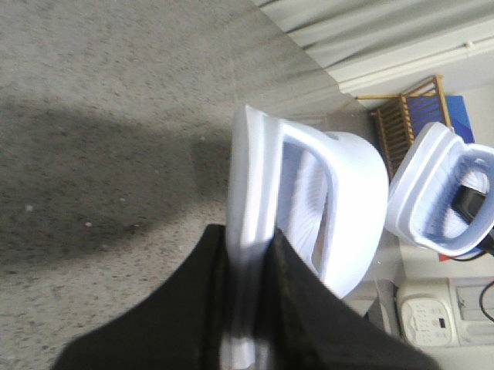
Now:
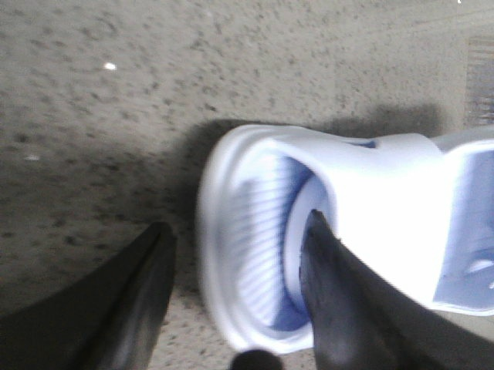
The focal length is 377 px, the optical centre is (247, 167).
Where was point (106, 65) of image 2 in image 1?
out of view
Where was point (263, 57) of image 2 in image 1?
[52, 224]
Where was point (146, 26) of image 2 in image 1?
out of view
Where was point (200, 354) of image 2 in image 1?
out of view
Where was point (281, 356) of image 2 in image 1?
out of view
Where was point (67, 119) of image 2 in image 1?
out of view
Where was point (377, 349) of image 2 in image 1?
on the gripper
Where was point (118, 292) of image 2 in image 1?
on the gripper
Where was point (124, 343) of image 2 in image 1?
on the gripper
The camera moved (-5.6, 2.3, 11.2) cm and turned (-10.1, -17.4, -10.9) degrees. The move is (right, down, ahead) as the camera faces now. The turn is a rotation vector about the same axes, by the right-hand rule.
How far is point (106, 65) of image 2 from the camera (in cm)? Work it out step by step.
In image 1: out of view, so can't triangulate
Estimated depth: about 12.2 cm
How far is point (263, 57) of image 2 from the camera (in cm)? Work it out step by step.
In image 1: (52, 224)
Lens distortion: small
Corrected for the turn = (52, 224) rotated by (10.1, 17.4, 10.9) degrees = (181, 131)
Disparity in x = 181 - 263 = -82 px
Pixels from centre = 181 - 247 = -66 px
Depth = (focal length * move right - pixels from centre * move ahead) / disparity = (377 * (-5.6) - (-66) * 11.2) / (-82) = (-2111.2 - (-739.2)) / (-82) = -1372 / (-82) = 16.7 cm
